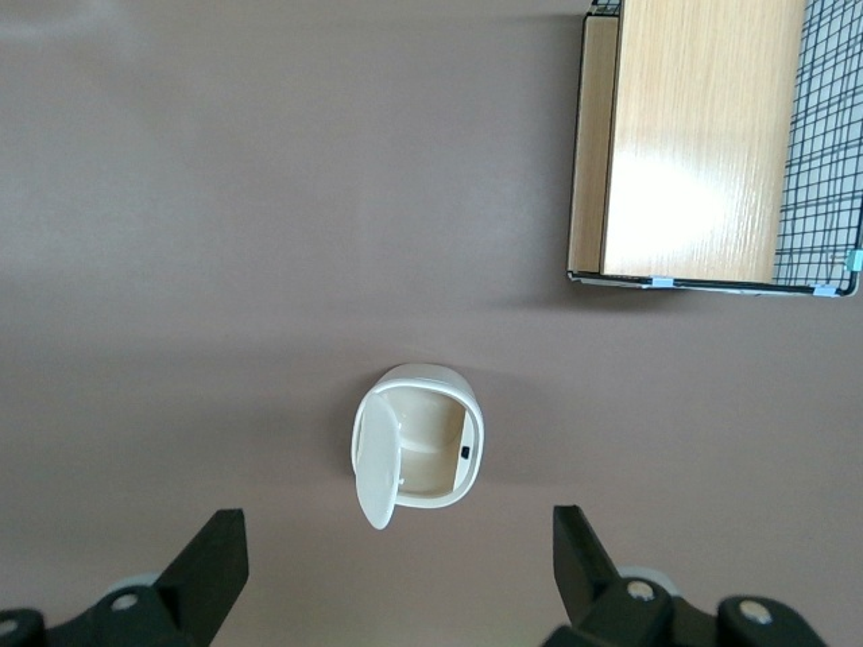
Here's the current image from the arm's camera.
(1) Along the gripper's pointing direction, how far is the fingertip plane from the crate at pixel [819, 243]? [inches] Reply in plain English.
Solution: The fingertips would come level with the crate at pixel [819, 243] after a forward move of 10.9 in.
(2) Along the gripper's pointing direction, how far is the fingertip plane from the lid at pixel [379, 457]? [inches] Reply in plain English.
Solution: The fingertips would come level with the lid at pixel [379, 457] after a forward move of 13.5 in.
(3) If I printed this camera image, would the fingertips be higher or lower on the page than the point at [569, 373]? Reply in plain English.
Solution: The fingertips are lower in the camera image.
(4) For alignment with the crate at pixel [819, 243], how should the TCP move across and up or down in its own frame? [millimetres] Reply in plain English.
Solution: The in-plane displacement from the gripper axis to the crate at pixel [819, 243] amounts to 318 mm right and 85 mm up.
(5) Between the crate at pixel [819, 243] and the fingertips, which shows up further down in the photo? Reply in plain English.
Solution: In the photo, the fingertips appear further down.
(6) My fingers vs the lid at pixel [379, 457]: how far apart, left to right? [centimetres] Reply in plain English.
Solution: Lining my fingers up with the lid at pixel [379, 457] takes a sideways move of 4.9 cm left.
